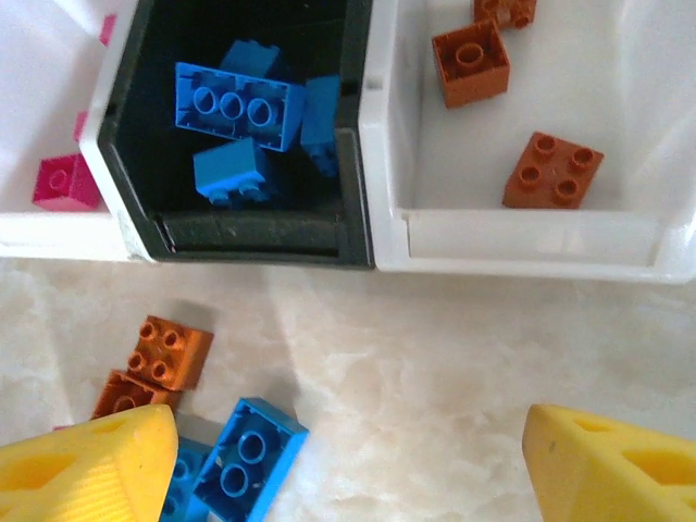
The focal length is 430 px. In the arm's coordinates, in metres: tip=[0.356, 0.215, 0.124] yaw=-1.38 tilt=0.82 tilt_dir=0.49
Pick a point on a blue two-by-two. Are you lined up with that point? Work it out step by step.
Blue two-by-two: at (248, 457)
Spot straight below the gripper: (421, 416)
Offset right in the image ≈ -0.076 m
Offset up in the image ≈ -0.017 m
Image right, in the arm's axes = (cos(yaw), sin(yaw)) = (cos(-1.38), sin(-1.38)) = (0.190, -0.982)
Image up, in the arm's axes = (-sin(yaw), cos(yaw)) = (0.982, 0.190)
Move = offset right · image right + offset up · image up = -0.076 · (0.190, -0.982) + (-0.017) · (0.982, 0.190) = (-0.031, 0.071) m
Goal = tip + move = (0.356, 0.215) + (-0.031, 0.071) = (0.325, 0.286) m
Distance to move = √((-0.031)² + 0.071²) = 0.077 m
Lined up (within 0.02 m)? 0.077 ≥ 0.02, so no
